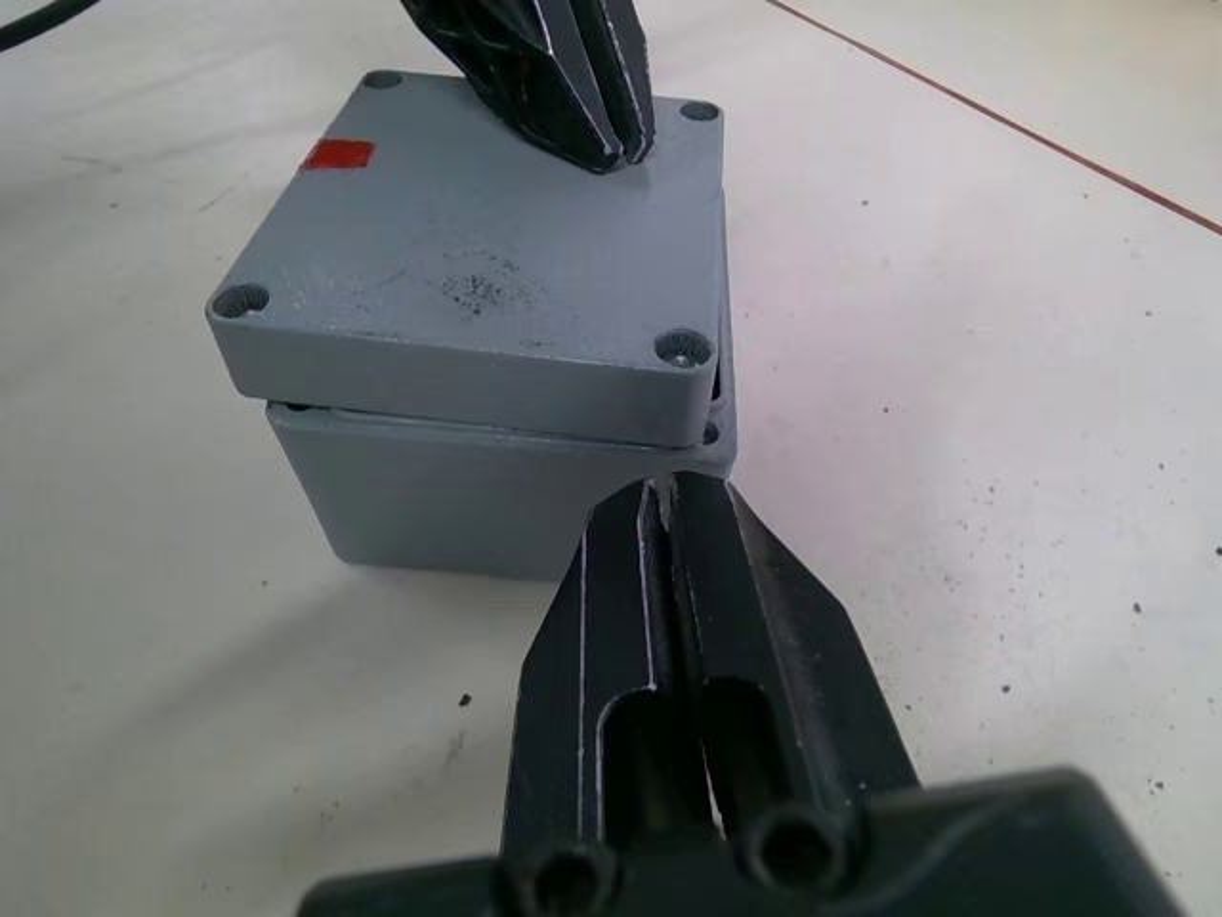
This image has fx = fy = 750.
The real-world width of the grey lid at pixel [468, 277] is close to 68 millimeters.
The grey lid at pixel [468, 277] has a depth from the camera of 103 millimeters.
